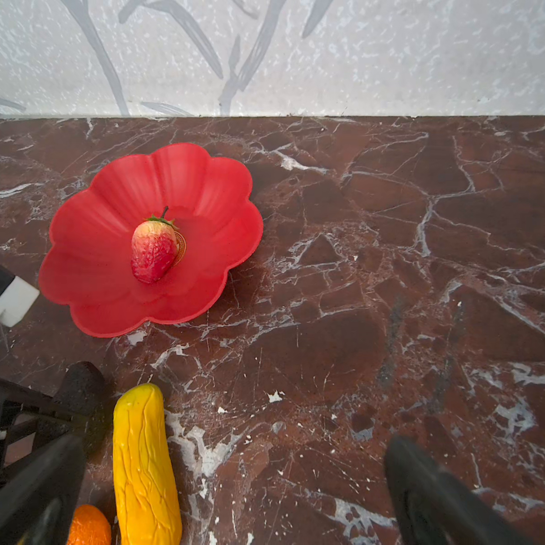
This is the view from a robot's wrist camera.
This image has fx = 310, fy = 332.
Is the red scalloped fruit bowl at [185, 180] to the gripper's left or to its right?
The red scalloped fruit bowl at [185, 180]? left.

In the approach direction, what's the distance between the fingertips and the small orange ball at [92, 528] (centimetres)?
Estimated 6.2 cm.

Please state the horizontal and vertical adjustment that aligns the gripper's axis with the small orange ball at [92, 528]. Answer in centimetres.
Move the gripper 9.9 cm left and 17.0 cm down.

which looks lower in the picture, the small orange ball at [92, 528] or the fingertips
The small orange ball at [92, 528] is lower in the picture.

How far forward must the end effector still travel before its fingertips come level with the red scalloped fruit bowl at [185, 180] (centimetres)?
It's 35.8 cm.

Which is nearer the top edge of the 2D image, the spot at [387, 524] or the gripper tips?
The gripper tips are closer to the top edge than the spot at [387, 524].

